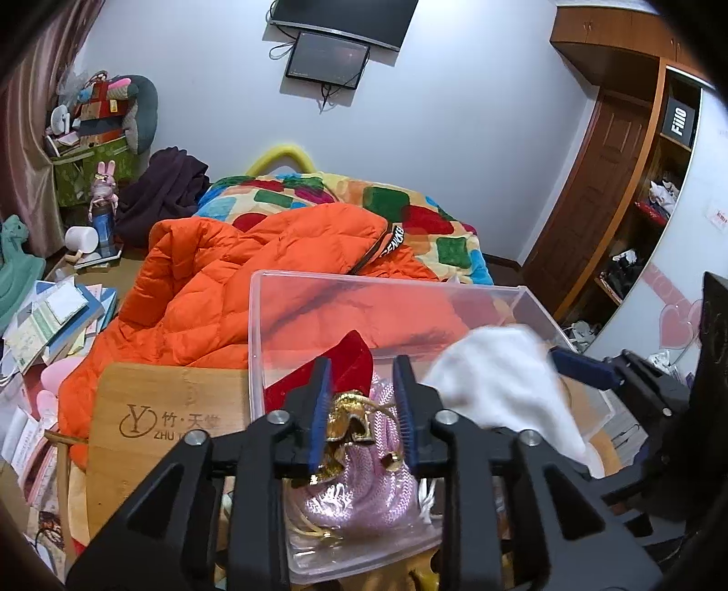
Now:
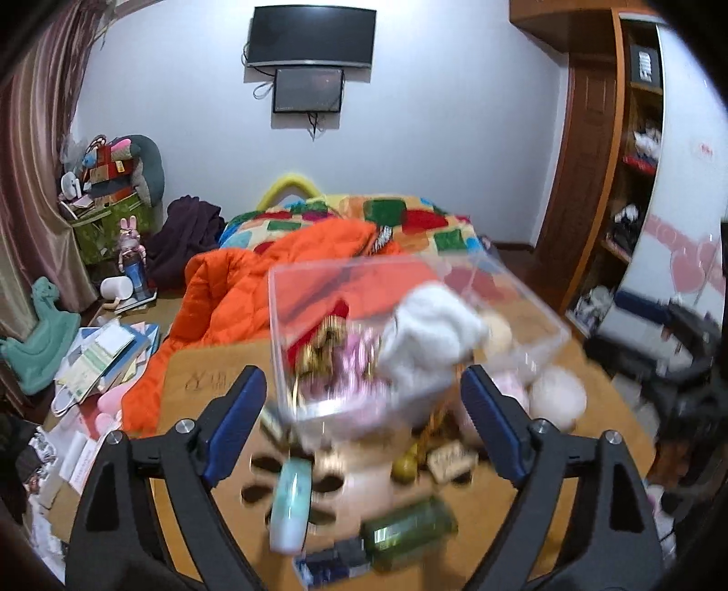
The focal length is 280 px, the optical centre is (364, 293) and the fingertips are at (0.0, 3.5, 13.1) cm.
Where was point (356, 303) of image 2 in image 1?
[361, 324]
